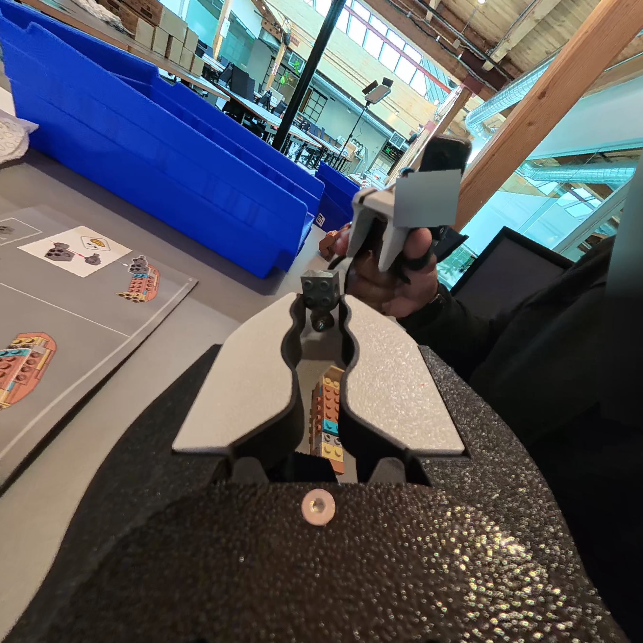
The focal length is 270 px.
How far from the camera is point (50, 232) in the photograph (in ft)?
0.66

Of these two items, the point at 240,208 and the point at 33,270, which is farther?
the point at 240,208

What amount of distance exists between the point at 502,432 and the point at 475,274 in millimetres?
983

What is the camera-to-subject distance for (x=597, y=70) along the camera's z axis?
120.9 cm

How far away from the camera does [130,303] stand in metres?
0.19

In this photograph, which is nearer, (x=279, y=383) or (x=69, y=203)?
(x=279, y=383)

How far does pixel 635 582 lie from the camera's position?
16.9 centimetres

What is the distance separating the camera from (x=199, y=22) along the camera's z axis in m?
4.90

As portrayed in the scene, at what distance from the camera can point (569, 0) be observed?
2.90 metres

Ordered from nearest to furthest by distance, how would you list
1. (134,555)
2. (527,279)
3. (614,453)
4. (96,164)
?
(134,555) → (614,453) → (96,164) → (527,279)

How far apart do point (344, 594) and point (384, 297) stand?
0.875 feet

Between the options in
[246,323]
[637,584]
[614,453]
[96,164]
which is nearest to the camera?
[246,323]

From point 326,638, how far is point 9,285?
22.5 centimetres

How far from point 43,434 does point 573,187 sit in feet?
18.28

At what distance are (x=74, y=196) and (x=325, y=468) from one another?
31.3 cm

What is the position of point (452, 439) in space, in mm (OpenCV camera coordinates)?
(31, 28, 64)

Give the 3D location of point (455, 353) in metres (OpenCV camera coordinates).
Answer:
(0.198, 0.047, 0.396)

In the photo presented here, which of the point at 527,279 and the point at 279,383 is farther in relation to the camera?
the point at 527,279

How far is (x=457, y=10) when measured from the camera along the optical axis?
413.4cm

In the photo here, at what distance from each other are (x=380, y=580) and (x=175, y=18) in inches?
124.95

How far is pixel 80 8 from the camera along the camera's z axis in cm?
159.0

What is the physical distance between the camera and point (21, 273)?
0.17 meters

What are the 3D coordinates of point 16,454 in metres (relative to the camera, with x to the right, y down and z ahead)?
(-0.116, 0.050, 0.104)
